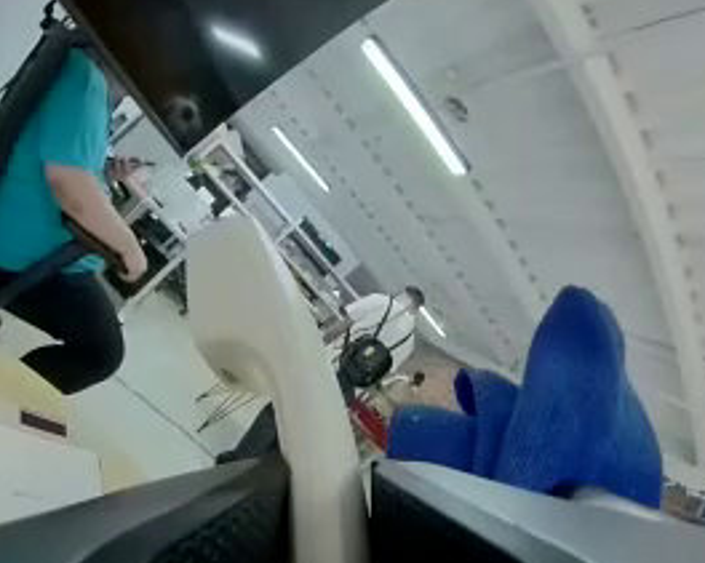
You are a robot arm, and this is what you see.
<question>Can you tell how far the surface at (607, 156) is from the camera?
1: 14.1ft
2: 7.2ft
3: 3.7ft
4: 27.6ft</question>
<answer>2</answer>
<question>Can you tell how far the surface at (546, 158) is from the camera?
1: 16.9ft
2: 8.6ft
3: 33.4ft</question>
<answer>2</answer>
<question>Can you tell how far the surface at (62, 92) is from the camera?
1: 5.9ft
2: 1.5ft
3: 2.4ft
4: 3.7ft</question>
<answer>3</answer>
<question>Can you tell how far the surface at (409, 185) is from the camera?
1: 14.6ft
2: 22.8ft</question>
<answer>1</answer>
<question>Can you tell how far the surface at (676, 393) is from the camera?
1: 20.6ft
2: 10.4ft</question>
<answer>2</answer>
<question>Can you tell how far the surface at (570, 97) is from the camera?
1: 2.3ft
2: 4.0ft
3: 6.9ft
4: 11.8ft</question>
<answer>3</answer>
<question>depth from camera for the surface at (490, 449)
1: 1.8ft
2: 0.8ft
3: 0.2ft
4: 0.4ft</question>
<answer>4</answer>
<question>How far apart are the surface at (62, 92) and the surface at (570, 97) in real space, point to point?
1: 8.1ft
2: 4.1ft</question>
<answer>1</answer>
